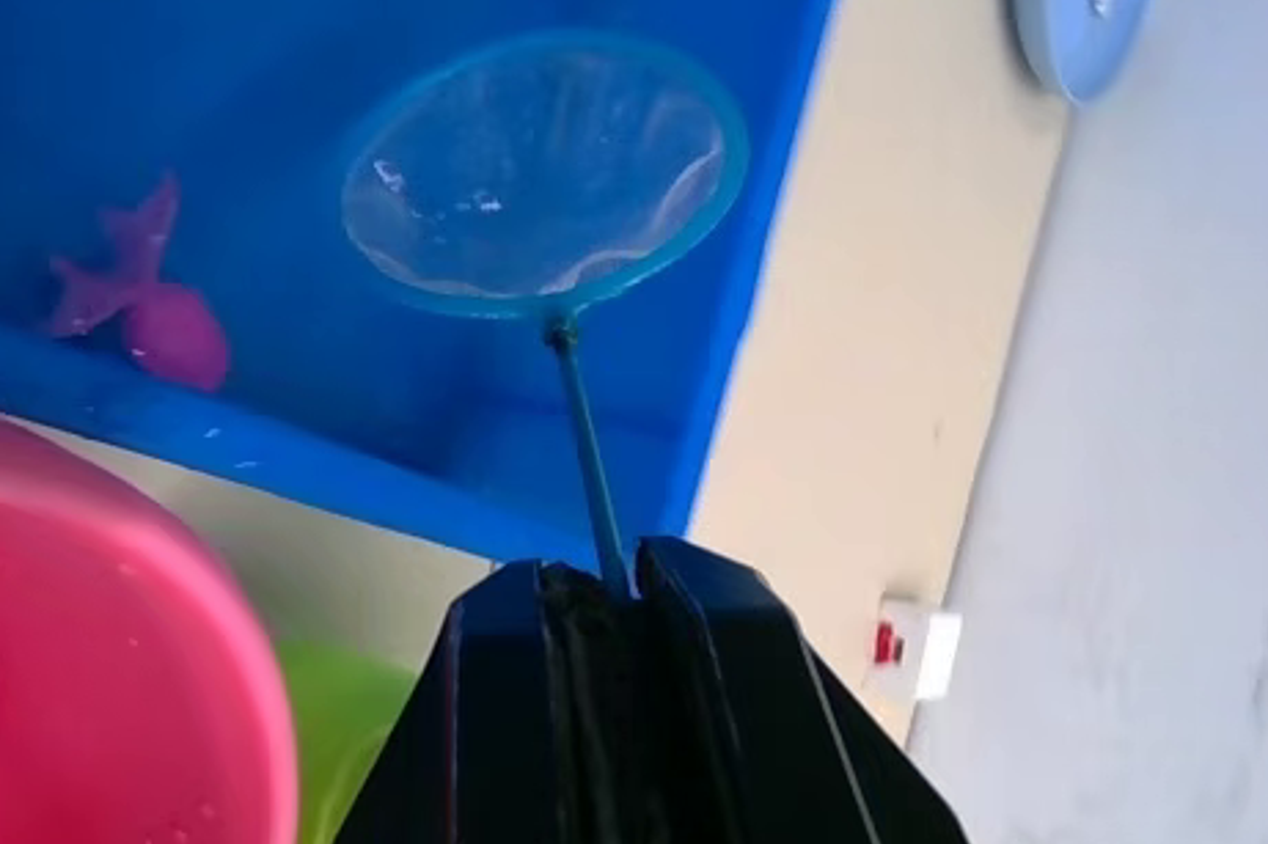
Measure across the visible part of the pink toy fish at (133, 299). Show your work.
Real size ≈ 2.6 cm
Edge pixels: (49, 325), (180, 285)
Size in the image = √((180 − 49)² + (325 − 285)²) = 137 px
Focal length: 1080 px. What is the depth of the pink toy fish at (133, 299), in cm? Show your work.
Distance = focal length × real size ÷ size in the image = 1080 × 2.6 ÷ 137 = 20.5 cm
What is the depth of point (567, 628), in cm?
7.5
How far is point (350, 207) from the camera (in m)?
0.20
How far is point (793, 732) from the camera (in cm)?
6.4
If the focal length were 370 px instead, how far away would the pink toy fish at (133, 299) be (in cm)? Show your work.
Distance = focal length × real size ÷ size in the image = 370 × 2.6 ÷ 137 = 7.0 cm
